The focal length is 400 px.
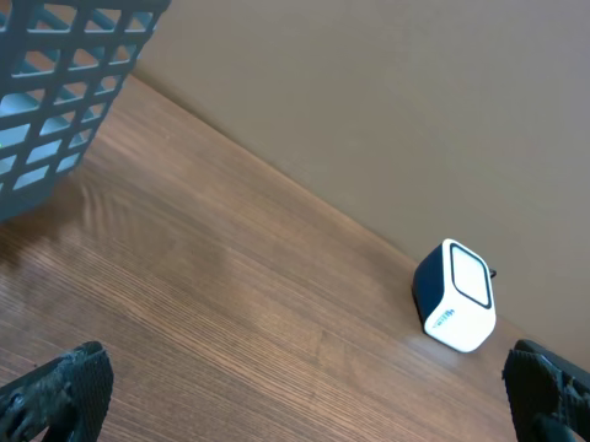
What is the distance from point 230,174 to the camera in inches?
20.66

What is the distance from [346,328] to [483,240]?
1.100ft

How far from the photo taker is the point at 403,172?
0.595 metres

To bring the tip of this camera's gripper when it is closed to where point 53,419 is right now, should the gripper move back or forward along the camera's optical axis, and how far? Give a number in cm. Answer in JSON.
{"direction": "back", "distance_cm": 1.8}

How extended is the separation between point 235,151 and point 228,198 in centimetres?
13.1

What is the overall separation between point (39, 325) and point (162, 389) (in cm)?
8.3

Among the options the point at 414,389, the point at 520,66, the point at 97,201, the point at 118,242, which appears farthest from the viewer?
the point at 520,66

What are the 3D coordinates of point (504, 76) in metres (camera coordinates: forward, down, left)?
(0.514, -0.191, -0.278)

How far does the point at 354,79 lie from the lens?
1.792 feet

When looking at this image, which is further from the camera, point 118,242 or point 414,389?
point 414,389

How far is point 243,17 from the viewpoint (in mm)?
533

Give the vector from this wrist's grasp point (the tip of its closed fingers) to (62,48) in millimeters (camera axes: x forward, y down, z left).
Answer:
(112, -122, 122)

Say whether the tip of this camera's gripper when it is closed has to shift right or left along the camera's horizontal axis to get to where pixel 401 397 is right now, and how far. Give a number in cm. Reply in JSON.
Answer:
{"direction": "right", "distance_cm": 9.9}

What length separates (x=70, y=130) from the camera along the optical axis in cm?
28.4

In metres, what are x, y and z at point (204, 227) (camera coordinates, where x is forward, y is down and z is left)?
(0.407, 0.007, 0.091)

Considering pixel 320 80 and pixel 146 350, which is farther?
pixel 320 80

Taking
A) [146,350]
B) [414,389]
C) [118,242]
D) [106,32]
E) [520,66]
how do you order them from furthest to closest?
[520,66], [414,389], [118,242], [146,350], [106,32]

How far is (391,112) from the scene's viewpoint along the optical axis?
1.830ft

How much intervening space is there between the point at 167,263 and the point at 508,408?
43.3 centimetres

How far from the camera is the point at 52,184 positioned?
1.032 ft

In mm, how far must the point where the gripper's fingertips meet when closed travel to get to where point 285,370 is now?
245

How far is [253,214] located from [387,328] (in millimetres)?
206

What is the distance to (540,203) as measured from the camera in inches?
22.90

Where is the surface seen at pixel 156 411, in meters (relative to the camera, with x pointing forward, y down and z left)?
(0.244, 0.116, 0.084)

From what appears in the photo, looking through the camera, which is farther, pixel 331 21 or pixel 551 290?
pixel 551 290

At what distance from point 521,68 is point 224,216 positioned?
427mm

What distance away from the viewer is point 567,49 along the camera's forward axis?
48.9cm
